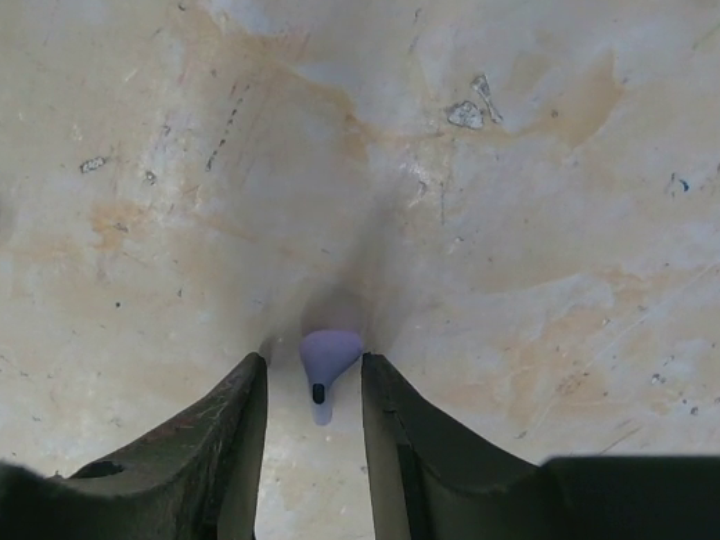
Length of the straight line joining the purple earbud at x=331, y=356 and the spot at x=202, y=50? 82 mm.
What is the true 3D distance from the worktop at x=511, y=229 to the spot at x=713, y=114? 52 mm.
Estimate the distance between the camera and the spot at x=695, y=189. 139 mm.
